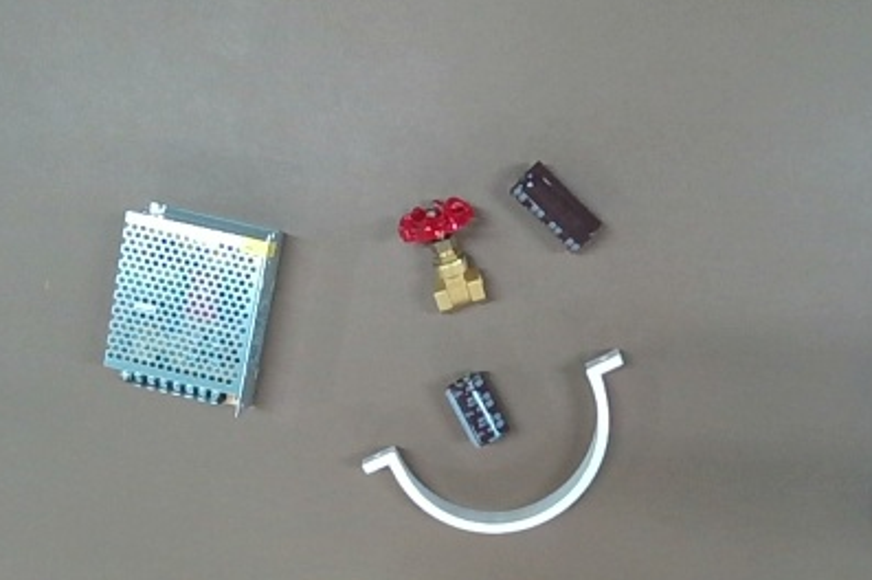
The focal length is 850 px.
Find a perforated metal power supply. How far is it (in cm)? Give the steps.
Position in the image: (194, 291)
Edge pixels: (173, 392), (206, 215)
Size in pixels = √((206 - 173)² + (392 - 215)²) = 180 px
Real size ≈ 12.7 cm
Distance from the camera = focal length × real size / size in pixels = 850 × 12.7 / 180 = 60.0 cm
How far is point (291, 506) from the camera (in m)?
0.636
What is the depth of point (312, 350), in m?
0.617
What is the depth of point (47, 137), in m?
0.600
